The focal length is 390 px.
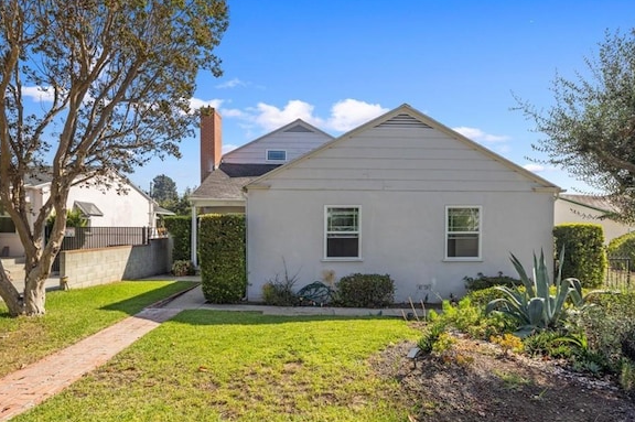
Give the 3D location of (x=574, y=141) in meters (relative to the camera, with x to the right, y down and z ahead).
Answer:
(3.47, -0.94, 5.10)

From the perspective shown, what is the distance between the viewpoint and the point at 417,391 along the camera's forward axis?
4.11 metres

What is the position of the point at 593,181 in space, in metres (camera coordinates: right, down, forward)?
(3.90, -0.42, 5.34)

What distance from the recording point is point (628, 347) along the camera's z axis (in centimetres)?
489

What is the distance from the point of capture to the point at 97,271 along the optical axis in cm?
1305

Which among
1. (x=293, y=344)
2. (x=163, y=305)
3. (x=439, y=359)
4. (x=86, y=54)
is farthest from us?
(x=163, y=305)

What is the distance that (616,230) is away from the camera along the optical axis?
854 inches

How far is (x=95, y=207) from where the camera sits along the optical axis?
73.2 feet

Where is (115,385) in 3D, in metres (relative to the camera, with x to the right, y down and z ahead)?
(-2.36, 2.04, 4.58)

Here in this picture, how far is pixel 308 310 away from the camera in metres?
9.79

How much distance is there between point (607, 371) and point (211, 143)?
61.0 ft

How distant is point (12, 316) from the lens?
7734 mm

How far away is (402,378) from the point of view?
14.7 ft

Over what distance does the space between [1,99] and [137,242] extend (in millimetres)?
11543

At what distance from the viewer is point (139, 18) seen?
7257 mm

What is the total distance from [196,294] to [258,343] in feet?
20.3

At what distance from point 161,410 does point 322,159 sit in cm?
807

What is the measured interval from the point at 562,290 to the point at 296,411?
4445 mm

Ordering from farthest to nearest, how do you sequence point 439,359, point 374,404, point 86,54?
1. point 86,54
2. point 439,359
3. point 374,404

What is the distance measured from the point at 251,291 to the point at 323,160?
4.21m

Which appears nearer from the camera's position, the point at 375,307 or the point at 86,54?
the point at 86,54

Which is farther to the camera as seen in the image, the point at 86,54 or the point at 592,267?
the point at 592,267

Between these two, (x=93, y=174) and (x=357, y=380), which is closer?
(x=357, y=380)
